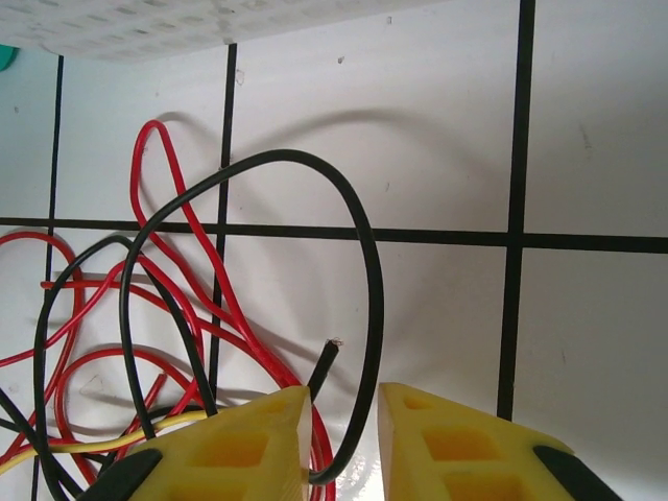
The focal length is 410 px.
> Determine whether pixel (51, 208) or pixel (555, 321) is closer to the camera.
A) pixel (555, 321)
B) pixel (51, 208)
A
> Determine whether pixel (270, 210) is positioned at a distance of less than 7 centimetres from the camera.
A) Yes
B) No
B
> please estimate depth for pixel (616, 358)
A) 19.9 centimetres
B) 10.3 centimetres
B
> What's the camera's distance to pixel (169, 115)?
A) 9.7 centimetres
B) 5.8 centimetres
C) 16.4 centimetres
C
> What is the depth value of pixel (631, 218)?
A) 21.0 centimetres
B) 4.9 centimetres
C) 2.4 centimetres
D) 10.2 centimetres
D
